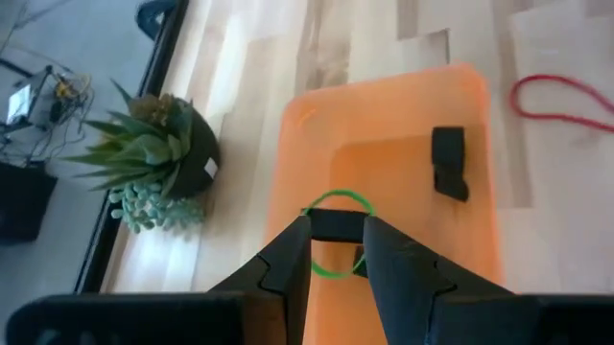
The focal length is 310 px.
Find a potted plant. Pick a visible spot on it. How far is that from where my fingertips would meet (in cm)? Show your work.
Where the fingertips would meet: at (338, 229), depth ≈ 11.0 cm
Potted plant: at (156, 152), depth ≈ 23.5 cm
Forward = object depth - fingertip depth = 23.5 - 11.0 = 12.5 cm
Right of the fingertips ≈ -12.6 cm
Down from the fingertips ≈ -3.6 cm
Straight-line distance = sqrt(forward^2 + right^2 + down^2) = sqrt(12.5^2 + (-12.6)^2 + (-3.6)^2) = 18.1 cm
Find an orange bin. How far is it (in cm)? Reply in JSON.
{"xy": [357, 126], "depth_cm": 24.3}
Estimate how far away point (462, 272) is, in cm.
6.7
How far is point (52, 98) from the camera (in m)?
2.484
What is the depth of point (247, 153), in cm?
31.3
